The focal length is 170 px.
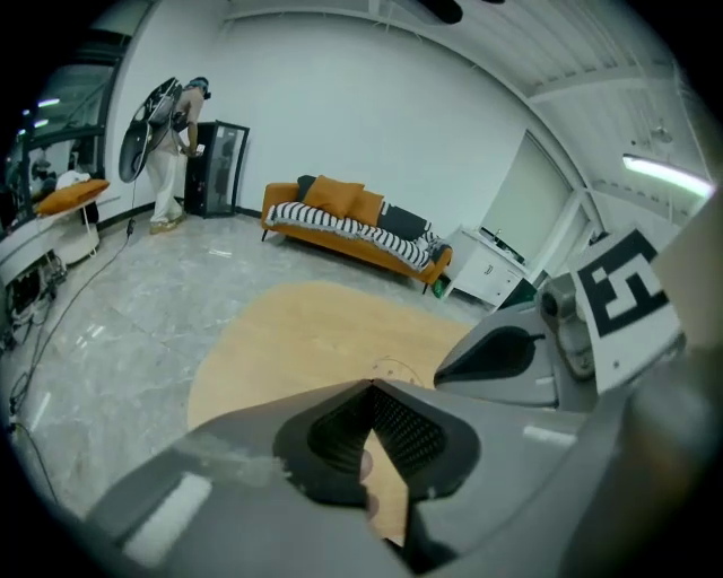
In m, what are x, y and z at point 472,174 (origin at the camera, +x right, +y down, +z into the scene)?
(1.153, -1.275, 1.443)

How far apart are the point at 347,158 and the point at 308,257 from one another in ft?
3.513

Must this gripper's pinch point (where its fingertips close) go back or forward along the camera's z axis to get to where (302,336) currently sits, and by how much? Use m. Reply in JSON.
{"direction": "forward", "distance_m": 0.178}

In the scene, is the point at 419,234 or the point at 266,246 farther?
the point at 419,234

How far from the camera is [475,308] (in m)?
1.894

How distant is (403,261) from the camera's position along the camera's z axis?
1.382 meters

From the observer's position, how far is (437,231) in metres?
1.830

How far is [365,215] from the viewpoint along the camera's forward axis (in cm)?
150.8

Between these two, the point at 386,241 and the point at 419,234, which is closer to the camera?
the point at 386,241

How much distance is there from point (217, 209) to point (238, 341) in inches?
81.78

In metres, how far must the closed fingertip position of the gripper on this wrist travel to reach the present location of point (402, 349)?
0.256

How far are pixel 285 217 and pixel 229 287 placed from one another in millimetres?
662

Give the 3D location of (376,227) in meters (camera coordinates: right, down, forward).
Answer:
(0.115, -0.665, 1.673)

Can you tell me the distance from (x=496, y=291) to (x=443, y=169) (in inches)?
60.08

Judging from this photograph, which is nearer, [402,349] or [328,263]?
[402,349]

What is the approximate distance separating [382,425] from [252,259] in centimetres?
135.7

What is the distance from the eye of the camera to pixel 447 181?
151.3cm

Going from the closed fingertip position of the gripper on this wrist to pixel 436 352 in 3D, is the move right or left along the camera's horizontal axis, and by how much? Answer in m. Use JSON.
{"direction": "right", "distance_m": 0.157}

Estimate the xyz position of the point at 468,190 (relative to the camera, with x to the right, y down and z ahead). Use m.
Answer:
(1.125, -1.125, 1.543)

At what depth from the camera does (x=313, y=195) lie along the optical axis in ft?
4.387

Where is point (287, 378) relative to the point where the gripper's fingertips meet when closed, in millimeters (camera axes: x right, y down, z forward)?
(-122, 73, 112)

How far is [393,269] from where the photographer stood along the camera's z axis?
146.0 centimetres

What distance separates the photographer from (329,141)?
4.345 ft

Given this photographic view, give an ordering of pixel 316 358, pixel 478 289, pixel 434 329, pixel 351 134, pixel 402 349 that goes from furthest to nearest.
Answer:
pixel 478 289
pixel 351 134
pixel 434 329
pixel 402 349
pixel 316 358

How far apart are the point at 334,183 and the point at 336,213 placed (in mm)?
318

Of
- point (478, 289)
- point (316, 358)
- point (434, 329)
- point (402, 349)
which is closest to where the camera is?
point (316, 358)

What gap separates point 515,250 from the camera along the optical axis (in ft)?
6.622
